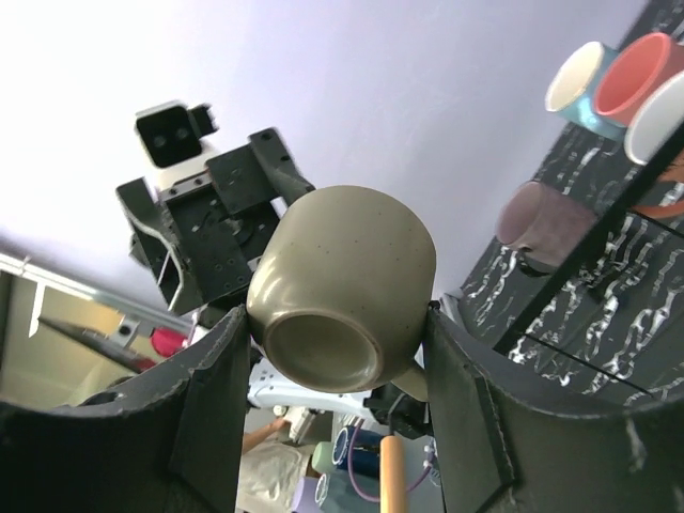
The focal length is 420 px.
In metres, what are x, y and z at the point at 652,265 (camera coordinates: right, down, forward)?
(0.303, 0.004, 0.409)

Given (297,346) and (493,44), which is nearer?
(297,346)

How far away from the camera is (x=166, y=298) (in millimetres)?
275

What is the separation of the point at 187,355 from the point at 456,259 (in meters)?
0.761

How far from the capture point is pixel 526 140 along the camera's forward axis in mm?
711

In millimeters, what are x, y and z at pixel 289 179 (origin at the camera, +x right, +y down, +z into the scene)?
(-36, -52, 267)

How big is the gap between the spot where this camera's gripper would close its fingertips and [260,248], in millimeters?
183

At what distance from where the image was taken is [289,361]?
140mm

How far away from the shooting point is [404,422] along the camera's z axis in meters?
0.524

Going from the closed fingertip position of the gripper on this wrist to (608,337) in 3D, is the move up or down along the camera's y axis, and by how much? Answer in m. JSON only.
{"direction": "down", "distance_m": 0.058}

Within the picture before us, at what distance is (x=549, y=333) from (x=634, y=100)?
0.272 meters

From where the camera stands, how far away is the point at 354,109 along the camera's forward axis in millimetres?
706

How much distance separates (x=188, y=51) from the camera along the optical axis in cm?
67.7

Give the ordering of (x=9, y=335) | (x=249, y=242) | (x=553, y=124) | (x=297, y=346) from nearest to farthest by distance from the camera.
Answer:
(x=297, y=346)
(x=249, y=242)
(x=553, y=124)
(x=9, y=335)

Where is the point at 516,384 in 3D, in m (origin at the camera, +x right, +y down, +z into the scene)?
(0.032, 0.023, 0.079)

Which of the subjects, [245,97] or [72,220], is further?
[72,220]

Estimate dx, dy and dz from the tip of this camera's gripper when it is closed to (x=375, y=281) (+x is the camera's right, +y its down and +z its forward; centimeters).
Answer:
(1.0, -1.3, -2.5)

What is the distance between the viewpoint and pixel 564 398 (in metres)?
0.069

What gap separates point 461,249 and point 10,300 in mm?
2842

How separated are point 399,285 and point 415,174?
2.133 feet

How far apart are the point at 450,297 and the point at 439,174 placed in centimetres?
24.4

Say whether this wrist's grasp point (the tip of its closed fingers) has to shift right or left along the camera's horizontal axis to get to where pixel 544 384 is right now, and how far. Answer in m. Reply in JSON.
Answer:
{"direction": "right", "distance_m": 0.040}

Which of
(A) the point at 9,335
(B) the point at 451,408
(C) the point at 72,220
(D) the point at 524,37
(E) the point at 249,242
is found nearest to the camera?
(B) the point at 451,408

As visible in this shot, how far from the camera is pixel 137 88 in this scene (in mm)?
705

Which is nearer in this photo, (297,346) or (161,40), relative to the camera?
(297,346)

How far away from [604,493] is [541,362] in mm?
509

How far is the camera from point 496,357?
96 millimetres
